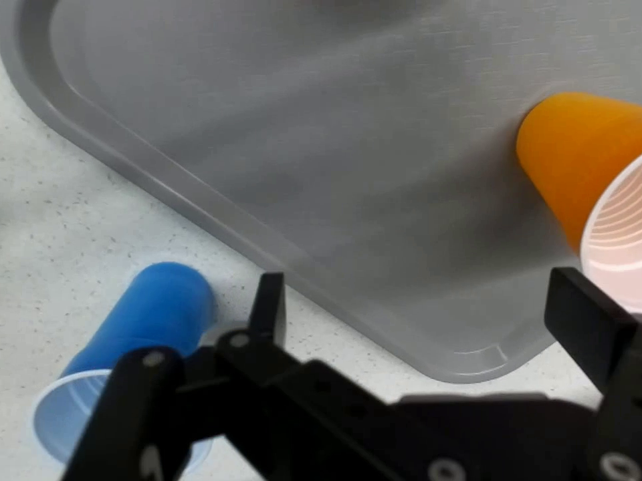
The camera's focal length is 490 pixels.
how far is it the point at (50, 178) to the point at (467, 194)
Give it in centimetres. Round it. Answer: I get 27 cm.
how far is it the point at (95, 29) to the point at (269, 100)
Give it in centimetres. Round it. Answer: I get 10 cm.
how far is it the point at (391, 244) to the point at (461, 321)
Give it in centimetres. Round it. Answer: I get 9 cm.
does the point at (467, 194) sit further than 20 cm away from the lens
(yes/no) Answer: Yes.
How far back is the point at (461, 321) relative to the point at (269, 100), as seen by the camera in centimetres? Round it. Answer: Close to 9 cm.
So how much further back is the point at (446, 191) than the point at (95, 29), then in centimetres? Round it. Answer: 6 cm more distance.
